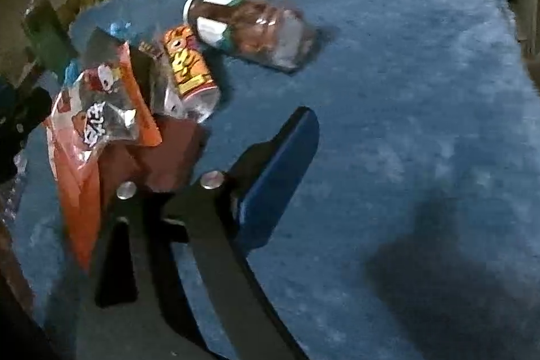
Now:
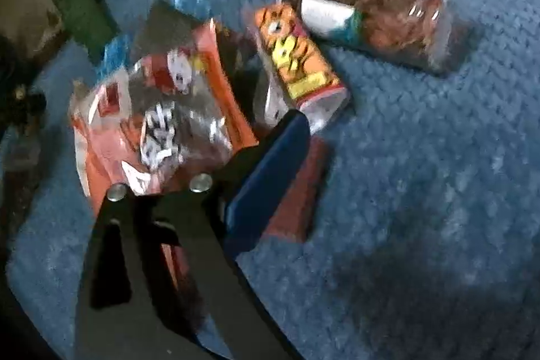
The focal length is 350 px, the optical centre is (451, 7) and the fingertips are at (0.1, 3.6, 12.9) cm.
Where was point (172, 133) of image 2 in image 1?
[102, 121]
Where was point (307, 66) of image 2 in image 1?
[192, 70]
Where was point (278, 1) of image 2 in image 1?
[184, 22]
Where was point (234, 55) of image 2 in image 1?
[149, 65]
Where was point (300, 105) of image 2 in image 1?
[186, 99]
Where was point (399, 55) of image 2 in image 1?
[260, 59]
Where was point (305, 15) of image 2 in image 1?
[200, 31]
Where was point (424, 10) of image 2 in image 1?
[267, 21]
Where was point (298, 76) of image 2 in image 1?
[186, 78]
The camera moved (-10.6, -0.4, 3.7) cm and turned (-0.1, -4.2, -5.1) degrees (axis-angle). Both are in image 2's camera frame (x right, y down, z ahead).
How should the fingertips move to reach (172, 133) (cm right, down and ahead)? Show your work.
Same point in image 1: (102, 121)
Lens distortion: too large to triangulate
Estimated depth ≈ 12.1 cm
Right of the camera ≈ -13.6 cm
Down from the camera ≈ 6.1 cm
From the fingertips = (right, down, depth) - fingertips = (-13.6, 6.1, 12.1) - (0.1, 3.6, 12.9) = (-13.7, 2.5, -0.8) cm
Between the fingers? no
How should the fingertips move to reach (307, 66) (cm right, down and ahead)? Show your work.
Same point in image 1: (192, 70)
Lens distortion: too large to triangulate
Estimated depth ≈ 19.5 cm
Right of the camera ≈ -8.6 cm
Down from the camera ≈ 3.5 cm
From the fingertips = (right, down, depth) - fingertips = (-8.6, 3.5, 19.5) - (0.1, 3.6, 12.9) = (-8.7, -0.1, 6.6) cm
Between the fingers? no
